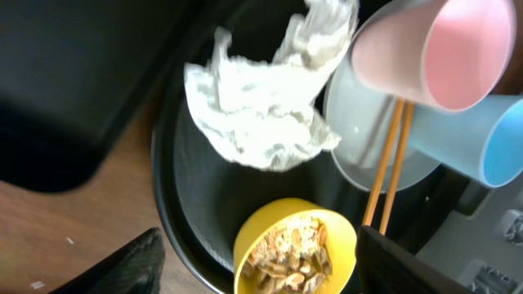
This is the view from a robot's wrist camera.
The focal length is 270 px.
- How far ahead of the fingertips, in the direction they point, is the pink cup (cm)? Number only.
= 12.7
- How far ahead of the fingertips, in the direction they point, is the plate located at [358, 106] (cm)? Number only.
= 17.7
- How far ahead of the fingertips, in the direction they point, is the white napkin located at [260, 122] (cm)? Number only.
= 12.3
